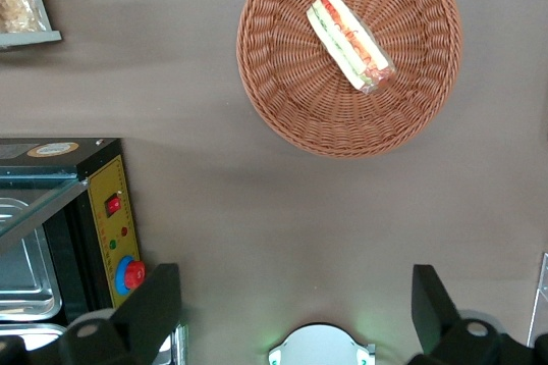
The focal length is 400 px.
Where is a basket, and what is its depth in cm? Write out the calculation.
Position in the image: (299, 92)
Edges: (237, 43), (460, 43)
Size in pixels = 460 - 237 = 223 px
Real size ~ 29.0 cm
Distance from the camera = focal length * real size / size in pixels = 400 * 29.0 / 223 = 52.0 cm
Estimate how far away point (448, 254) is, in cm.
68.2
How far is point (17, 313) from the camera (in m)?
0.583
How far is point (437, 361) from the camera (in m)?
0.087
